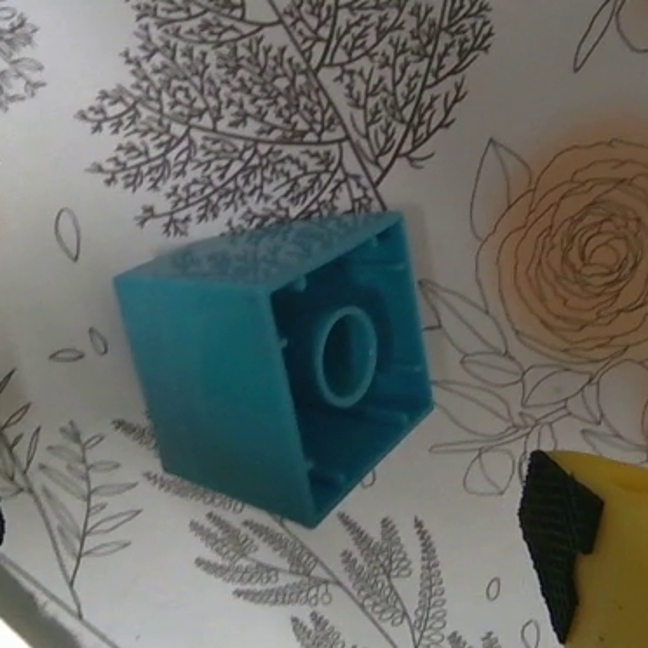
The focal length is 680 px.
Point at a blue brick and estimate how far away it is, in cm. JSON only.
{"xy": [274, 361], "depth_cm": 8.0}
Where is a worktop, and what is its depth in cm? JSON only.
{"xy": [265, 40], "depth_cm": 10.1}
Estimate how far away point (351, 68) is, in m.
0.102
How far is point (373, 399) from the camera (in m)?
0.102
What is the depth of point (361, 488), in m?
0.117
